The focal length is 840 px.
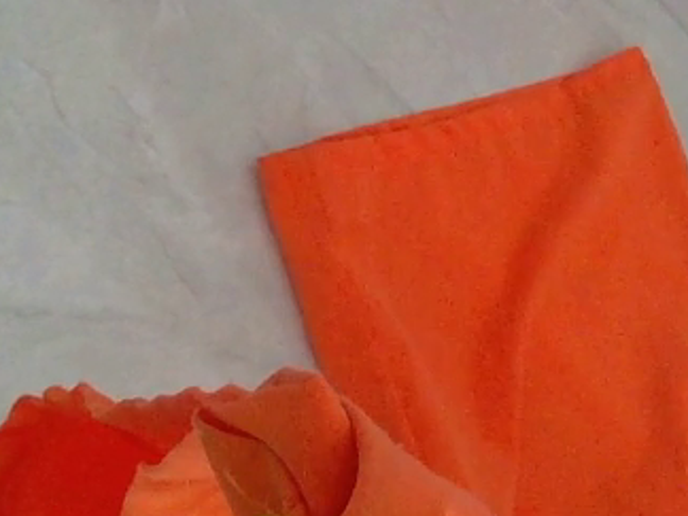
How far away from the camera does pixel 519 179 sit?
50.0cm

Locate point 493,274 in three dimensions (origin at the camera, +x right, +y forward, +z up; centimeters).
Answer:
(8.4, 47.2, -0.9)

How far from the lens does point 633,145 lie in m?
0.54

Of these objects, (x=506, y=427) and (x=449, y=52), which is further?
(x=449, y=52)

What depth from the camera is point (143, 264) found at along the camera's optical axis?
0.40 metres

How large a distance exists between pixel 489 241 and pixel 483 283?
27mm

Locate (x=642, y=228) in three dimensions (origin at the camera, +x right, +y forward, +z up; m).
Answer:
(0.187, 0.532, 0.019)

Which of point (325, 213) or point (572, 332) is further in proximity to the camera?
point (572, 332)

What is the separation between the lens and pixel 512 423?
17.62 inches

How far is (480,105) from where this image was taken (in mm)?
504

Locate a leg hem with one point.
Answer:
(98, 474)

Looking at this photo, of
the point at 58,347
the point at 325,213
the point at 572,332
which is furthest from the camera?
the point at 572,332

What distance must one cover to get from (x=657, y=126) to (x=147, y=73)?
337 mm

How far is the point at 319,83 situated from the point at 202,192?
96 millimetres

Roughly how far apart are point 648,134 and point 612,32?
0.08 meters

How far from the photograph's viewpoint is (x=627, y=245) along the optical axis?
0.52m

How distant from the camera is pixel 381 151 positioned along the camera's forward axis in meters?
0.46

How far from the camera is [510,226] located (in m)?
0.49
